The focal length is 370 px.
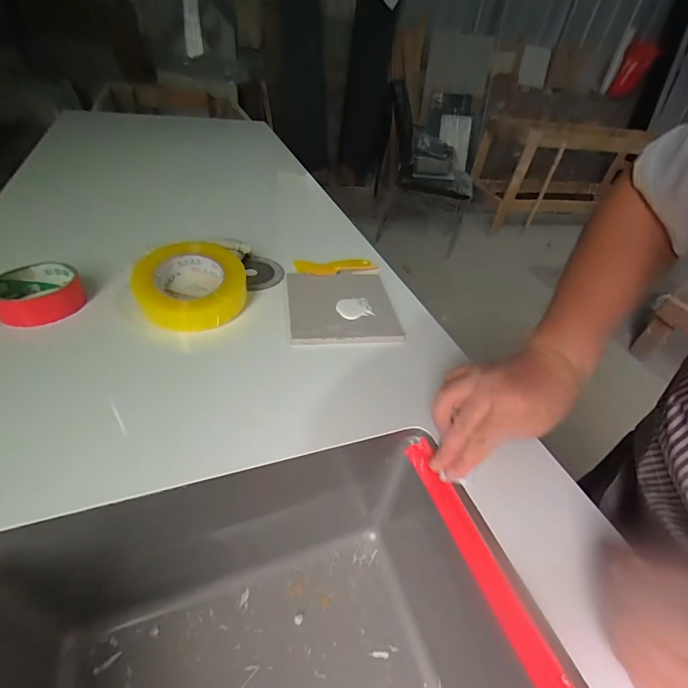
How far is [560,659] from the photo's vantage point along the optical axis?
0.254 m

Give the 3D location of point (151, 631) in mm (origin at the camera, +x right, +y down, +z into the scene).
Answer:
(-200, 299, 388)

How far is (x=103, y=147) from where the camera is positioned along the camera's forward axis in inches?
46.19

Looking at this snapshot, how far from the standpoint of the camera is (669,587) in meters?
0.233

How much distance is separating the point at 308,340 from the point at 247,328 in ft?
0.262

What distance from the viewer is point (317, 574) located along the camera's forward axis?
44.4cm

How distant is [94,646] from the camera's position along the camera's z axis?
1.219 feet

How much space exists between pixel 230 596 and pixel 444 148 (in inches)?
96.96

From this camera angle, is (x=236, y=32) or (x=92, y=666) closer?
(x=92, y=666)

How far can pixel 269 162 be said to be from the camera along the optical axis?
4.129ft

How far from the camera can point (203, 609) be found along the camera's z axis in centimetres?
40.7

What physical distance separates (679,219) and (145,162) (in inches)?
55.18

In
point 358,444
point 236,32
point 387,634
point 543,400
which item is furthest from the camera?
point 236,32

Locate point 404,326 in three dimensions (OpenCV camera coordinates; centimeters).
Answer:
(8.0, -2.3, 49.4)

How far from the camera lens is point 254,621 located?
405 millimetres

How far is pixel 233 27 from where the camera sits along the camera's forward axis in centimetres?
203.0

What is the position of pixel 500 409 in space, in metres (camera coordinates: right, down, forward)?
(0.133, 0.055, 0.315)

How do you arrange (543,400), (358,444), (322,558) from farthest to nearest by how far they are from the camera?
1. (322,558)
2. (358,444)
3. (543,400)

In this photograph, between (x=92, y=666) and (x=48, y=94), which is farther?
(x=48, y=94)

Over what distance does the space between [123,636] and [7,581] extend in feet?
0.502

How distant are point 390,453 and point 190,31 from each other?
9.049 ft

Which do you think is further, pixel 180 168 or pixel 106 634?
pixel 180 168

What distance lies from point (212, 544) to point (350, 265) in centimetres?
41.6
